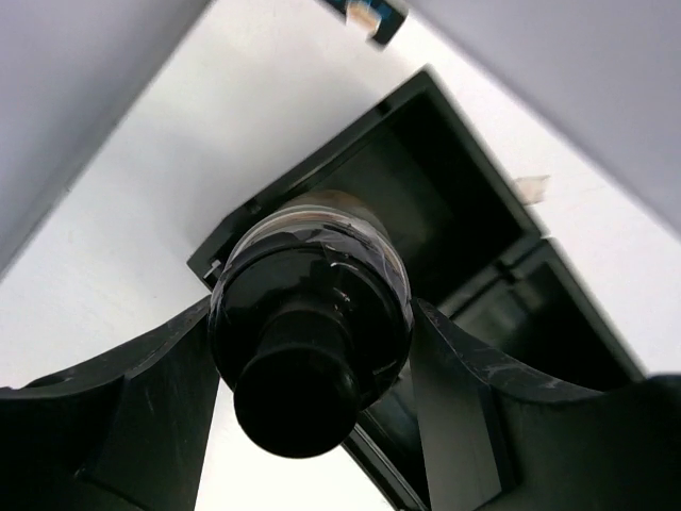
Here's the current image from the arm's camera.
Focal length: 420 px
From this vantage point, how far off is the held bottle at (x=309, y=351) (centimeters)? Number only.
8.3
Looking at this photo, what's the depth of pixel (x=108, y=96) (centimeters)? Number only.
29.2
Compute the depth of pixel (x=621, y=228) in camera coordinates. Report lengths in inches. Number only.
13.2
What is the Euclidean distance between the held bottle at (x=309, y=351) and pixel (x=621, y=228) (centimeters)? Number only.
35.1
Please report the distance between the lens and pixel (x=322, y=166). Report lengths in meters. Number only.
0.227
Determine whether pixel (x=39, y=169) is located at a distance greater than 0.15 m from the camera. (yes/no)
yes
